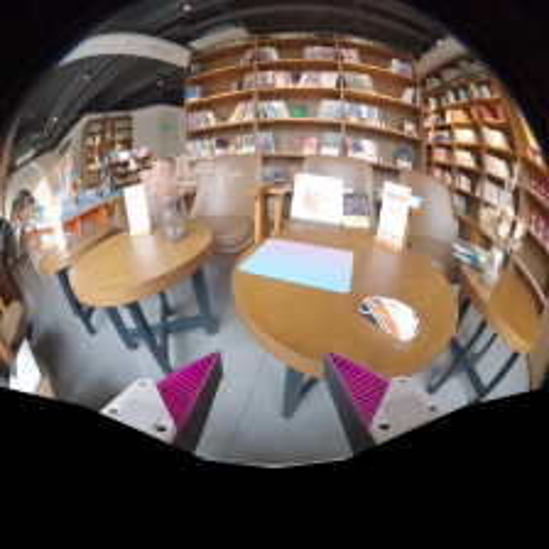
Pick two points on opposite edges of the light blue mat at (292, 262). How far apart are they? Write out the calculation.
True size ≈ 26.8 cm
Opposite edges: (250, 255), (352, 273)
Size in pixels = sqrt((352 - 250)^2 + (273 - 255)^2) = 104 px
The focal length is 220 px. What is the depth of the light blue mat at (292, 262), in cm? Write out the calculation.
Distance from the camera = focal length * true size / size in pixels = 220 * 26.8 / 104 = 56.7 cm
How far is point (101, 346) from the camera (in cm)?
83.5
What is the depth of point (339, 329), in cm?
34.8
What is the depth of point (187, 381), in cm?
10.6
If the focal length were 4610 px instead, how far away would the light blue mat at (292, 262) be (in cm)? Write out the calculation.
Distance from the camera = focal length * true size / size in pixels = 4610 * 26.8 / 104 = 1188.0 cm
